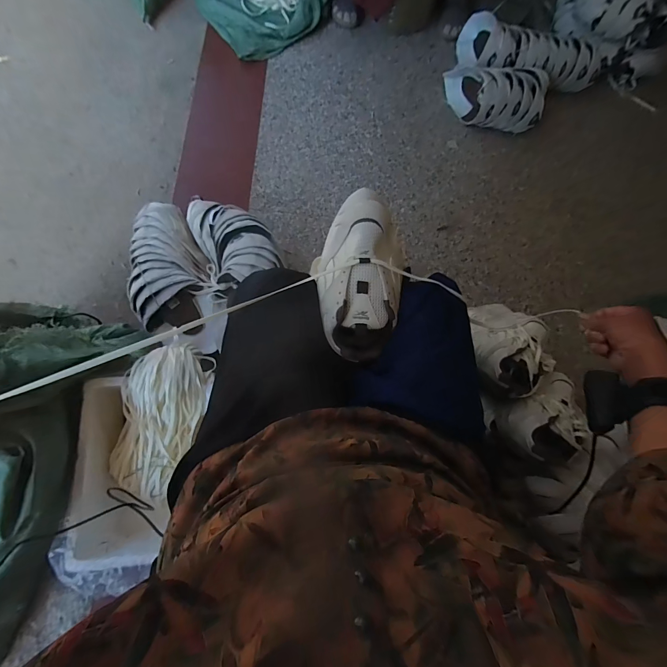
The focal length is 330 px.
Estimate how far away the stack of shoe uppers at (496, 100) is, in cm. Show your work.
Edge pixels: (443, 84), (548, 86)
True span ≈ 35.0 cm
Span in pixels = √((548 - 443)² + (86 - 84)²) = 105 px
Distance from the camera = focal length · true span / span in pixels = 330 · 35.0 / 105 = 110.0 cm
